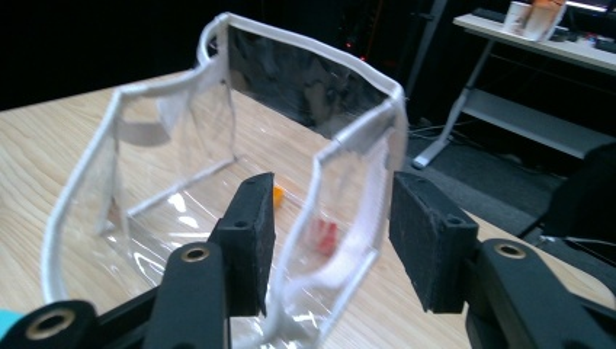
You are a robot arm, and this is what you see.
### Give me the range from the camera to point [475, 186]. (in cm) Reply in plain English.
The range from the camera to point [475, 186] is 170.1 centimeters.

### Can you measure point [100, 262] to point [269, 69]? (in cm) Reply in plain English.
In the real scene, point [100, 262] and point [269, 69] are separated by 25.7 centimeters, point to point.

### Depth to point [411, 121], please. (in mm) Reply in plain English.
In camera coordinates, point [411, 121] has a depth of 2149 millimeters.

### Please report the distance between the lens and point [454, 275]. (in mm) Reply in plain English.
Along the camera's viewing axis, point [454, 275] is 71 millimeters out.

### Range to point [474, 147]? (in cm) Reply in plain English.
Point [474, 147] sits 204.5 centimeters from the camera.

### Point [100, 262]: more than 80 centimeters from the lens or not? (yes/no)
no

